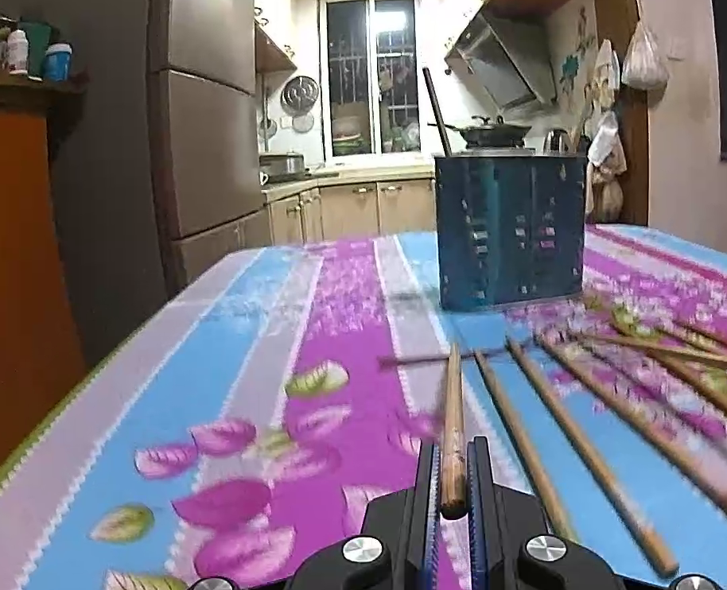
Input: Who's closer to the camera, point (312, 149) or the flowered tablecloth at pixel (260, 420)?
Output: flowered tablecloth at pixel (260, 420)
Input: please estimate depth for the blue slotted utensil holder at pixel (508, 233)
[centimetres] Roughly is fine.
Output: 41
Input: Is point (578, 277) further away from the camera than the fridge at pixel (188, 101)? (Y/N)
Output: N
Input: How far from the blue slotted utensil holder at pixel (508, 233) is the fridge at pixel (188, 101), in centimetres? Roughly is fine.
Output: 83
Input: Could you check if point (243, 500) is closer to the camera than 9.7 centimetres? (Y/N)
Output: N
